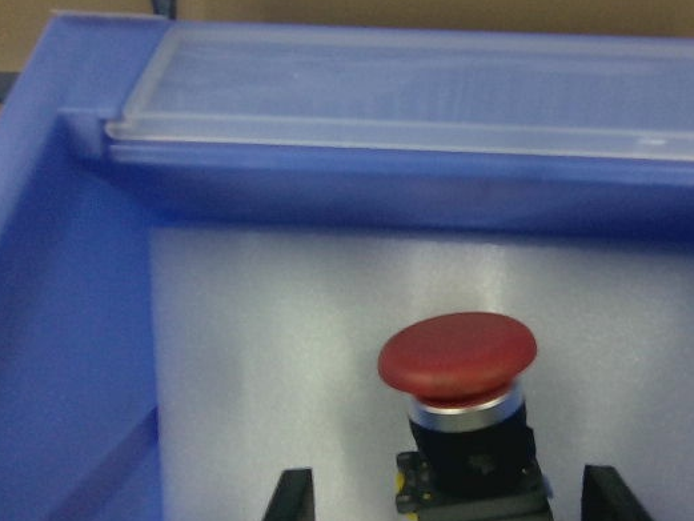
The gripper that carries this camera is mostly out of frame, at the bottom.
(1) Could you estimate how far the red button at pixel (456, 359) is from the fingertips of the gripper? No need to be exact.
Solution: Something like 4 cm.
